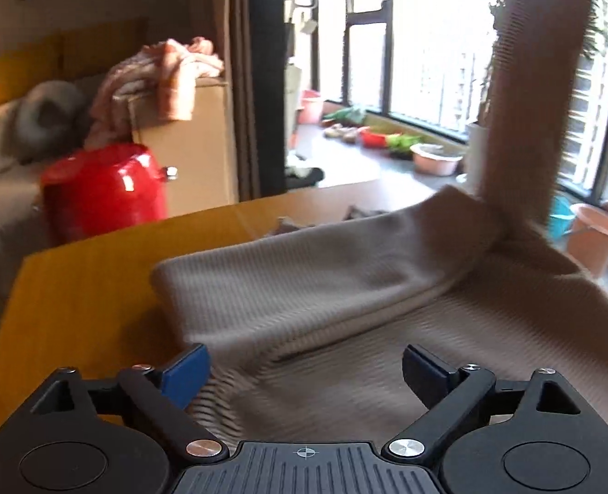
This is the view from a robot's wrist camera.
- How far into the scene is the spot at pixel [342, 195], counting from the camera? Answer in feet. Answer in a sentence.
- The spot at pixel [342, 195] appears at a camera distance of 1.4ft.
- Estimate the camera's range to the sweater at [304, 274]. Answer in feet. Answer in a sentence.
- The sweater at [304, 274] lies at roughly 0.8ft from the camera.
- From where this photo was taken, how far away is the spot at pixel [59, 40]? Answer in feet. Answer in a sentence.
- The distance between the lens and the spot at pixel [59, 40] is 3.3ft.
- The spot at pixel [400, 98] or the table at [88, 284]: which one is nearer the camera? Answer in a sentence.
- Between the spot at pixel [400, 98] and the table at [88, 284], the one closer to the camera is the table at [88, 284].
